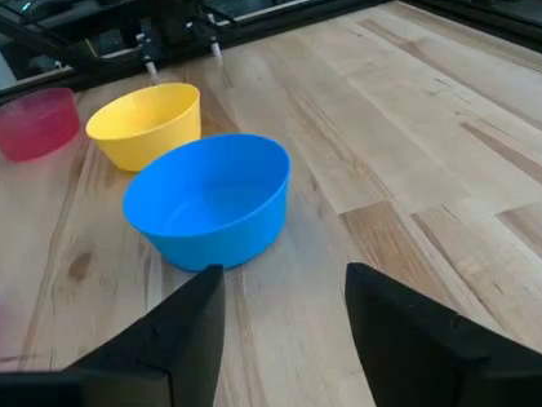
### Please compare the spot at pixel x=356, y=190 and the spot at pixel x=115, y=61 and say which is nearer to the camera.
spot at pixel x=356, y=190

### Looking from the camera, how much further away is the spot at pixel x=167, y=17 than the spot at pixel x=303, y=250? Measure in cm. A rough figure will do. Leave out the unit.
36

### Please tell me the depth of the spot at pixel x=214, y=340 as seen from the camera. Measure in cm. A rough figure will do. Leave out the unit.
9

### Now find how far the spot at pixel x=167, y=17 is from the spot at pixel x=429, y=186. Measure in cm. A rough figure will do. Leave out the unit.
51

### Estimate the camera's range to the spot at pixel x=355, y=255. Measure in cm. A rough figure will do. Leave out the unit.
27

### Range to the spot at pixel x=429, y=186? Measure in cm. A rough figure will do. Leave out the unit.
31

